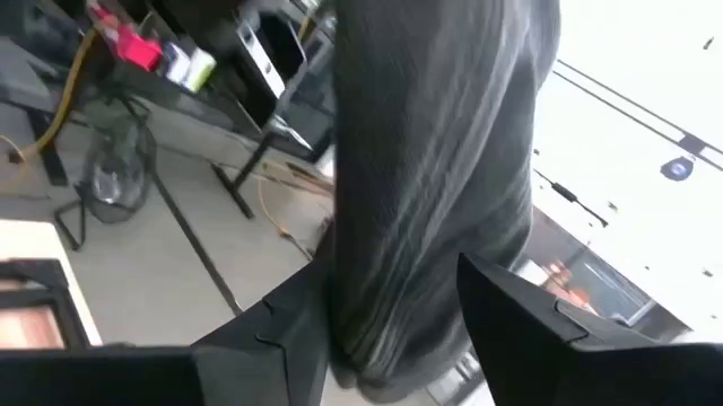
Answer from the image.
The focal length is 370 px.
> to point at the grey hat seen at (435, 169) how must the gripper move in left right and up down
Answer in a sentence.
0.006 meters to the right and 0.032 meters up should do it.
